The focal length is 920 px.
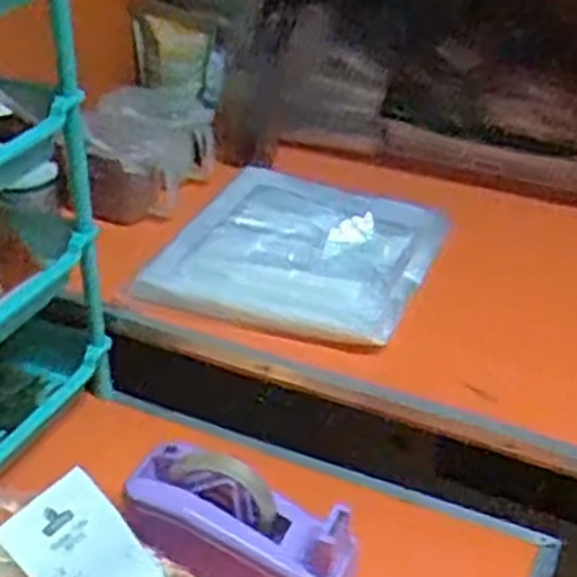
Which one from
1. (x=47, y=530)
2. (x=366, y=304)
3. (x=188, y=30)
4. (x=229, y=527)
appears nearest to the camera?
(x=47, y=530)

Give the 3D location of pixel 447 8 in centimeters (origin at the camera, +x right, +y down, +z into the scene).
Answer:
(18.7, -32.8, 113.1)

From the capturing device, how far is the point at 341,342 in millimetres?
917

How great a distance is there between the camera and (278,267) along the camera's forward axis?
97.6 centimetres

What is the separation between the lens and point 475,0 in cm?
111.2

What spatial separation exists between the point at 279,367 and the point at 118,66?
2.293 ft

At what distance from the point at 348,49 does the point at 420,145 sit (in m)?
0.161

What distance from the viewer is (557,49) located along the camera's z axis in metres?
1.142

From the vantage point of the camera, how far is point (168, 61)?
1.285 metres

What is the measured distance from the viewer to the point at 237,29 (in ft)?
4.198

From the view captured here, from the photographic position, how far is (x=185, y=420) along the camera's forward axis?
3.155 feet

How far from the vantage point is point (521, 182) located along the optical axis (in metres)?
1.299

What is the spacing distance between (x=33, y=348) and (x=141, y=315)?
0.450ft

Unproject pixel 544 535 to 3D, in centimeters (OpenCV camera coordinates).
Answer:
(23.1, 22.3, 82.7)

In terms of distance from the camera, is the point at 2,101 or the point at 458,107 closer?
the point at 2,101

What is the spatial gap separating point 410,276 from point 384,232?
0.058m

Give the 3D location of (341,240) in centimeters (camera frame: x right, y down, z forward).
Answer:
(5.5, -5.0, 98.9)

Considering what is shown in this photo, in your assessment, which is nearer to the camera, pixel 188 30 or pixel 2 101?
pixel 2 101

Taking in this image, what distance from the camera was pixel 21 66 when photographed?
80.3 cm

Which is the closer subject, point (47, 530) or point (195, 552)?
point (47, 530)

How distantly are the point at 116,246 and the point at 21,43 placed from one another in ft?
1.315

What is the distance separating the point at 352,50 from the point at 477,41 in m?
0.177

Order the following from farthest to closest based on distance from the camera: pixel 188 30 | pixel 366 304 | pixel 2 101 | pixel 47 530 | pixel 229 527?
pixel 188 30 > pixel 366 304 > pixel 2 101 > pixel 229 527 > pixel 47 530
